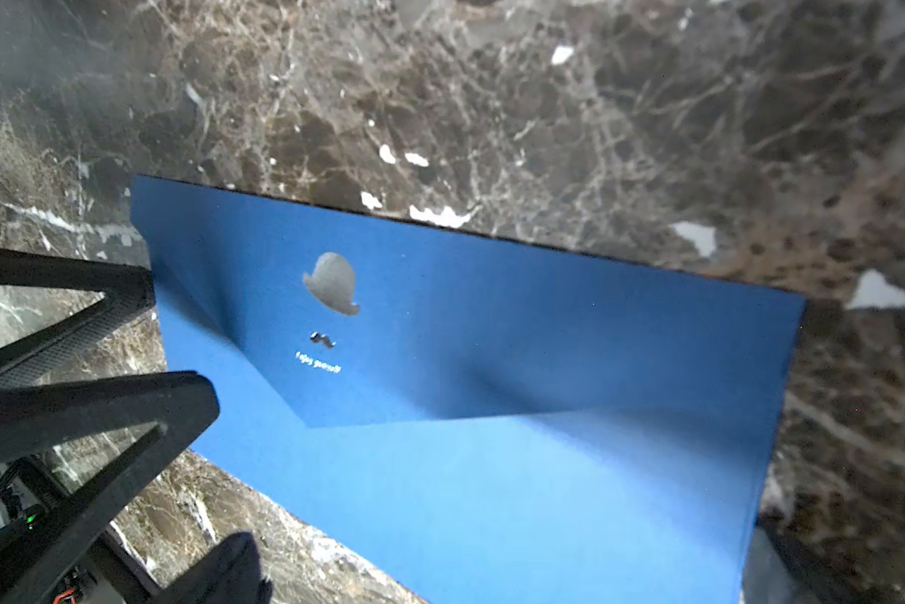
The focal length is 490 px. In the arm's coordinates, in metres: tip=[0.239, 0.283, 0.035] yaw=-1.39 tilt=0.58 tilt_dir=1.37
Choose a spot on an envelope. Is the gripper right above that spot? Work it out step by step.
Envelope: pixel (491, 426)
Going straight down, the gripper lands at: (559, 478)
Offset right in the image ~ -0.018 m
Offset up in the image ~ 0.006 m
Image right, in the arm's axes = (cos(yaw), sin(yaw)) = (cos(-1.39), sin(-1.39)) = (0.180, -0.984)
Image up, in the arm's axes = (-sin(yaw), cos(yaw)) = (0.984, 0.180)
Move = offset right * image right + offset up * image up = -0.018 * (0.180, -0.984) + 0.006 * (0.984, 0.180) = (0.003, 0.019) m
New position = tip + move = (0.239, 0.283) + (0.003, 0.019) = (0.242, 0.302) m
Length of the move = sqrt(0.003**2 + 0.019**2) = 0.019 m
Lined up (within 0.02 m)? 0.019 < 0.02, so yes
